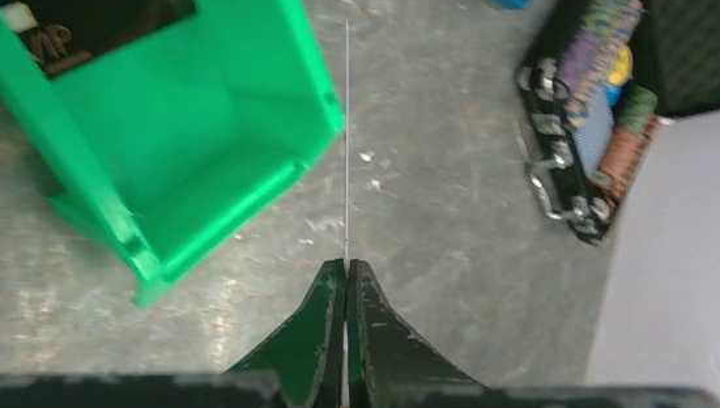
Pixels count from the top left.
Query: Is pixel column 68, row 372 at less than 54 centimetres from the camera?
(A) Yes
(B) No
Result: (A) Yes
